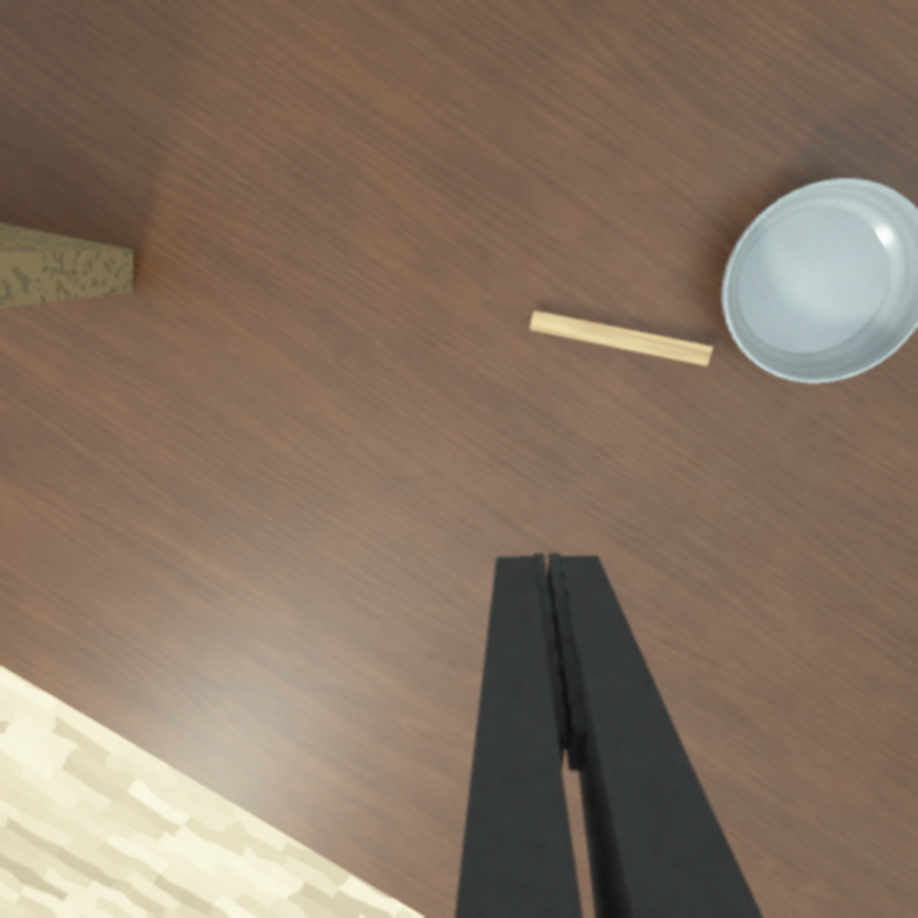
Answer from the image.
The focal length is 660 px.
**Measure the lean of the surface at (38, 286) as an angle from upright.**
0°

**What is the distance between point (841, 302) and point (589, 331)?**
4.2 inches

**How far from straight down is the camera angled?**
20°

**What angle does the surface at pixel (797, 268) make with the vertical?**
90°

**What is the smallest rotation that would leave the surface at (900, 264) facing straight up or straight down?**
45°

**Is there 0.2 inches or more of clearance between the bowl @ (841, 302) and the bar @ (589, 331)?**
yes

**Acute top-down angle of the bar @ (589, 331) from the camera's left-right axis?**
10°

